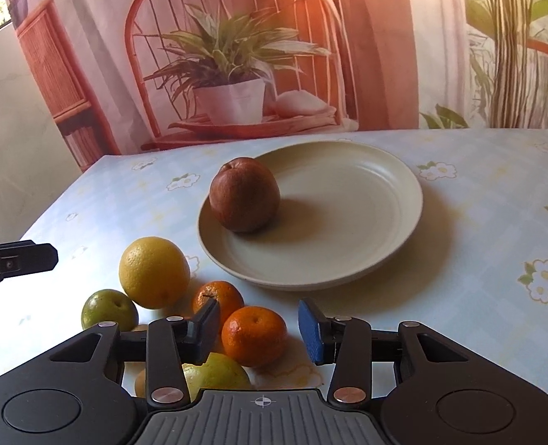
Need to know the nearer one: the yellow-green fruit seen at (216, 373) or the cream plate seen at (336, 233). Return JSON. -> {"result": "yellow-green fruit"}
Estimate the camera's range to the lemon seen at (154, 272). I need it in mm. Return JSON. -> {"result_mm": 207}
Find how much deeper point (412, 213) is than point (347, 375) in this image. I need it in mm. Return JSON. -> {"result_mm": 157}
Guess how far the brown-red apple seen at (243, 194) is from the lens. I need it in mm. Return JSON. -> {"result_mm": 249}
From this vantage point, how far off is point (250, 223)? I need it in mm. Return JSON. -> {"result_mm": 261}
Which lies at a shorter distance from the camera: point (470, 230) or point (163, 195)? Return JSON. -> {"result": "point (470, 230)"}
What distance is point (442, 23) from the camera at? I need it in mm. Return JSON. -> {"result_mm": 351}
